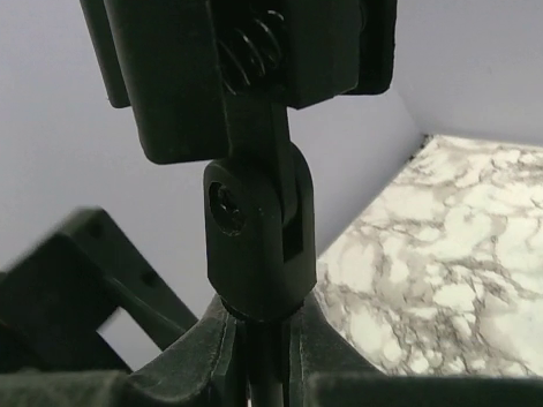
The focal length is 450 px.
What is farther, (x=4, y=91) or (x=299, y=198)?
(x=4, y=91)

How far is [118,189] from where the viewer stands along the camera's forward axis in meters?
0.662

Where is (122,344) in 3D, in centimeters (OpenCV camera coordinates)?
(-23.6, 22.4, 71.3)

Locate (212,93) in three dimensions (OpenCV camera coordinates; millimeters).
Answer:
(-9, -18, 75)

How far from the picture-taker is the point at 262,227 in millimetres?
91

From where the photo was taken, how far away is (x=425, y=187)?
72.7cm

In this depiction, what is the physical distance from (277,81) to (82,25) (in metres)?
0.613

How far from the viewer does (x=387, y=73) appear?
3.69 inches

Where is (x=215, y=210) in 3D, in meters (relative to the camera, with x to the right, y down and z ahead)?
(-0.012, 0.002, 0.097)

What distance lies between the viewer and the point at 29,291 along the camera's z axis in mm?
195

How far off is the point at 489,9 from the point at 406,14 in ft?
0.460

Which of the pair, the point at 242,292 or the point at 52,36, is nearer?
the point at 242,292

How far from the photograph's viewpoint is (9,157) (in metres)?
0.599

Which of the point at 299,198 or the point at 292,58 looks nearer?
the point at 292,58

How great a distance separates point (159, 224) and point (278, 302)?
0.620m

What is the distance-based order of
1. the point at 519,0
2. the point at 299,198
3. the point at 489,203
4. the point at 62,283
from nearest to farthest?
the point at 299,198
the point at 62,283
the point at 519,0
the point at 489,203

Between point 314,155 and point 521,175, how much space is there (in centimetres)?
32.2

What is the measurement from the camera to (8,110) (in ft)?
1.924

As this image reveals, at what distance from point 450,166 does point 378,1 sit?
0.695m

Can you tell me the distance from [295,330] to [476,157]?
27.18 inches

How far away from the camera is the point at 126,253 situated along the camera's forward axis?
21.1 cm

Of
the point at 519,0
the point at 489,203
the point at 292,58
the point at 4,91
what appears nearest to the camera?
the point at 292,58

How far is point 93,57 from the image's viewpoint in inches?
24.22
